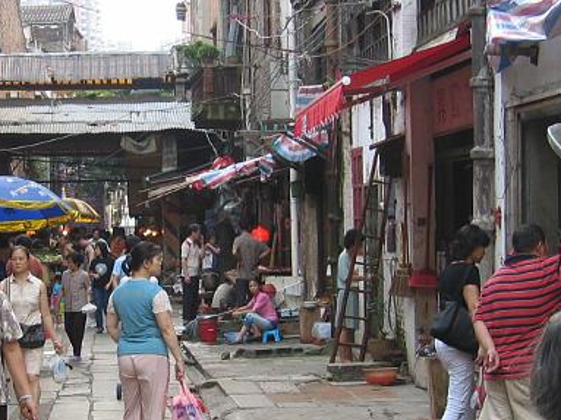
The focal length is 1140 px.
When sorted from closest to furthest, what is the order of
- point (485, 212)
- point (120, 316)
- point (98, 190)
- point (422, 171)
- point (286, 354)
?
point (120, 316)
point (485, 212)
point (422, 171)
point (286, 354)
point (98, 190)

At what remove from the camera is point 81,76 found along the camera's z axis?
4007cm

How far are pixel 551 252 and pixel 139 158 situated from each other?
2544 centimetres

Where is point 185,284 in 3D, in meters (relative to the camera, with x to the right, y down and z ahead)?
(-1.72, 1.35, 20.66)

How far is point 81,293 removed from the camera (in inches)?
599

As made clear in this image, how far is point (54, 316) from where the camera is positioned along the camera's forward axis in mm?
22560

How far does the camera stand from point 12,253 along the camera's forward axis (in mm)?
10543

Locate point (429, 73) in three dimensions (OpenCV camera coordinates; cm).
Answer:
(147, -135, 1167)

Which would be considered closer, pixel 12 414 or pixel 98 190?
pixel 12 414

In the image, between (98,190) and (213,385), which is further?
(98,190)

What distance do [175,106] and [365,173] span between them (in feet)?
60.5

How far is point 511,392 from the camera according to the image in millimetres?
7640

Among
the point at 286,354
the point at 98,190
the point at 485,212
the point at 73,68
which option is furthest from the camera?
the point at 98,190

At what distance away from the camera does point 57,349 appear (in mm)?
10266

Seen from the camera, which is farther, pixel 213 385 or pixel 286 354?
pixel 286 354

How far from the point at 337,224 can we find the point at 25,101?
62.6 ft

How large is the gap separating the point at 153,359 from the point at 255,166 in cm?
1266

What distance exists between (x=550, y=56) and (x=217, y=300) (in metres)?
11.2

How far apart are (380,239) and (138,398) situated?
6127mm

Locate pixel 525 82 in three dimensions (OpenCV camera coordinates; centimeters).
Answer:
(190, -99, 927)

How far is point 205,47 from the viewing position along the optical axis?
29.3 meters

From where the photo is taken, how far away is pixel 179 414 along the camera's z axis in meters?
7.85

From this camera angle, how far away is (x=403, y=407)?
10896mm
